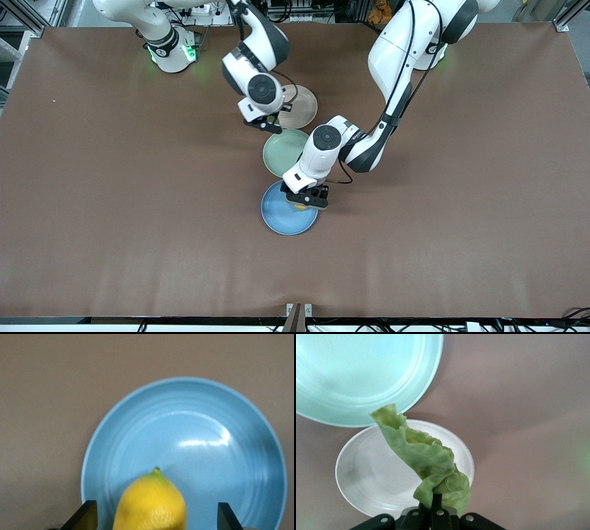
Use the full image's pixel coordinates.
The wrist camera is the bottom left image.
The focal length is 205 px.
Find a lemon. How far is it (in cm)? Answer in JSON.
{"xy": [150, 517], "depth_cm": 14.6}
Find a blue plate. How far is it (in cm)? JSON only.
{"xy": [211, 437], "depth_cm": 21.9}
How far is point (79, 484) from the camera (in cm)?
20.0
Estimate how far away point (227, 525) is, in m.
0.12
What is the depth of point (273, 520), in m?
0.20
